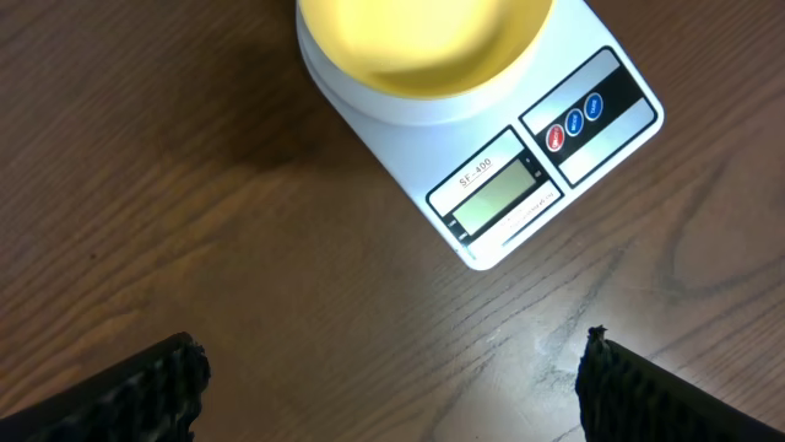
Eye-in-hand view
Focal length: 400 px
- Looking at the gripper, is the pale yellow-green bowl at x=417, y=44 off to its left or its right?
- Right
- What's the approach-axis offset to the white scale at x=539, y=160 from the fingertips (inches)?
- About 6.4 in
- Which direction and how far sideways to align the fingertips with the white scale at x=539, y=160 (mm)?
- Right 88 mm
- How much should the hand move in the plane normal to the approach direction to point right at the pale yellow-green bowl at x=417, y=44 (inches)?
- Right 0.5 in, up 2.5 in
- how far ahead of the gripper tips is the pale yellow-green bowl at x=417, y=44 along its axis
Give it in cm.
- About 17.1 cm
